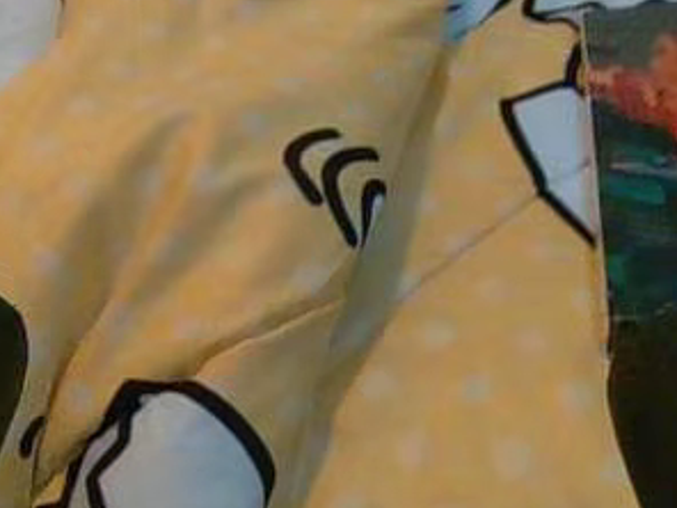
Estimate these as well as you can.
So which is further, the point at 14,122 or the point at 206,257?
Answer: point at 14,122
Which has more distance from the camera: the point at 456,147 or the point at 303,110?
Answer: point at 456,147
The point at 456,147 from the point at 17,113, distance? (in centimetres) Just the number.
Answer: 17.5
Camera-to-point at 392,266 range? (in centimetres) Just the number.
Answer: 33.5
